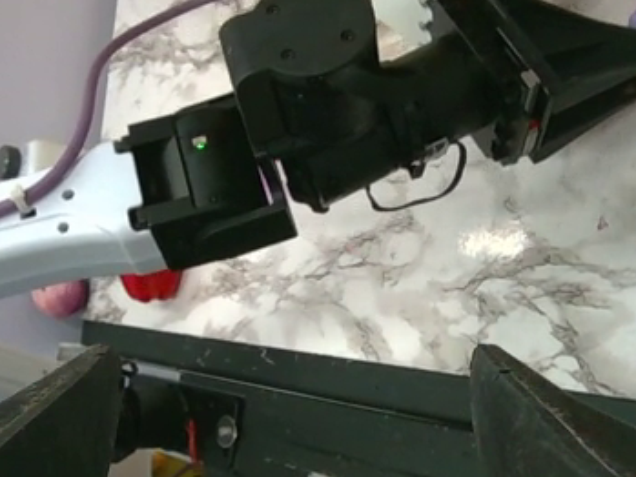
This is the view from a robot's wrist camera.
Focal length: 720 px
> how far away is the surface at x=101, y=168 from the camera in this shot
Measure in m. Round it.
0.38m.
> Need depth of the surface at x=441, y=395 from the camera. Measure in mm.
527mm.
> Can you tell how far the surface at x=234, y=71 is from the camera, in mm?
320mm.
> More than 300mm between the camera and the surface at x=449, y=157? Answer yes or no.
Yes.
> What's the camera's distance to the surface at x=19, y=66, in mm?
921mm.
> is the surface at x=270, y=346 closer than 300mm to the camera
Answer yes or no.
No.
